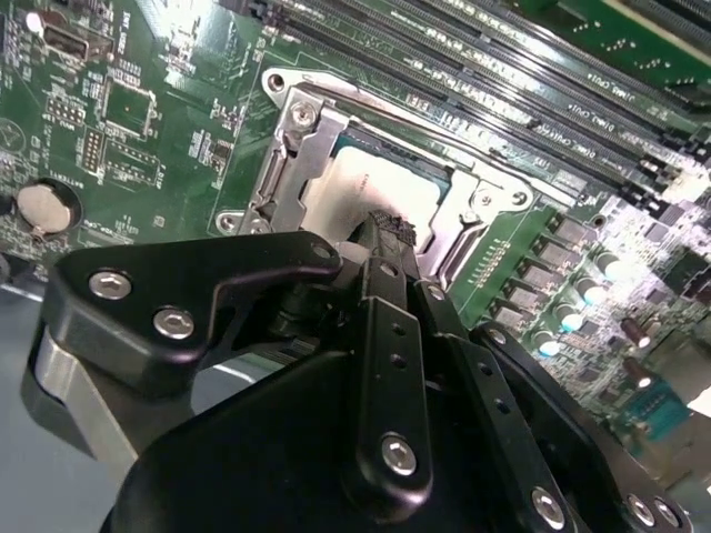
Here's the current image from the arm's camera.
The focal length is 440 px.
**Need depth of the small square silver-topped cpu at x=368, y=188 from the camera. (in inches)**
Roughly 6.0 in.

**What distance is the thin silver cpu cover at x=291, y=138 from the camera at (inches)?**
It's about 6.0 in away.

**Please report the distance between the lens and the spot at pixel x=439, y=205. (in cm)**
It's about 15.6 cm away.

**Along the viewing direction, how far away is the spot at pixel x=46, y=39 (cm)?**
About 13.1 cm.

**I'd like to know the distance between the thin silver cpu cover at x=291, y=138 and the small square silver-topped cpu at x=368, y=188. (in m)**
They're about 0.031 m apart.

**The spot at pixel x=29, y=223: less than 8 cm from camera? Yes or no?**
no

